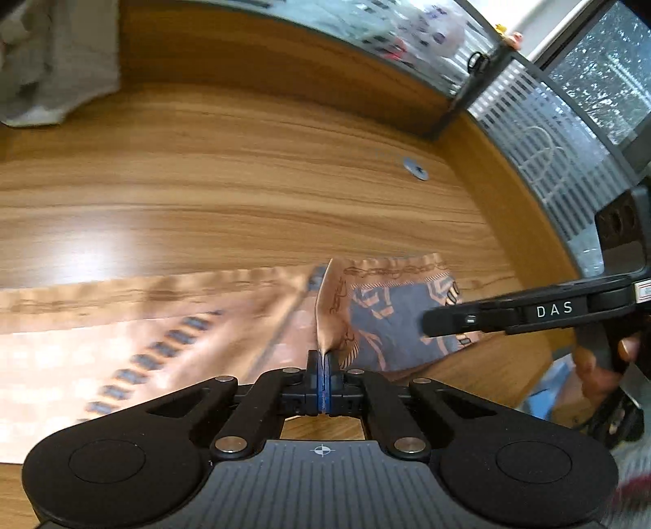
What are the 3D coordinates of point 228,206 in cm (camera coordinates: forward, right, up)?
(27.1, -9.0, 7.3)

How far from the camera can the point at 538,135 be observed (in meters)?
0.438

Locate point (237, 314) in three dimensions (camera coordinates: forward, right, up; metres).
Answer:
(0.223, -0.066, -0.023)

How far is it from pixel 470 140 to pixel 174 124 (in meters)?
0.574

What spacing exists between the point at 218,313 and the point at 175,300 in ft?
0.109

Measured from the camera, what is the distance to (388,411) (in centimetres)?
7.6

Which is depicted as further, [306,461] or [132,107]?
[132,107]

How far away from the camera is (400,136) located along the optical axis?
22.55 inches

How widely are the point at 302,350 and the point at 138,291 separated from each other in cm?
13.2

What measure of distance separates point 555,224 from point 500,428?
22.22 inches

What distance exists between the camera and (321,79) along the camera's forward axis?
0.436 m

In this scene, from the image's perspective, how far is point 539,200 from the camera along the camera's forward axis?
0.464 m

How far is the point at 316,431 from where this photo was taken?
8.09 inches

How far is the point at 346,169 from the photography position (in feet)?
1.312

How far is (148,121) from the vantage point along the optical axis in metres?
0.276

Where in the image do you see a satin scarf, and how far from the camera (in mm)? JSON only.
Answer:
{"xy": [163, 326], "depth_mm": 189}

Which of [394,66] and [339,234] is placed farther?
[394,66]

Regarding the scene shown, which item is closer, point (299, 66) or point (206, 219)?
point (206, 219)
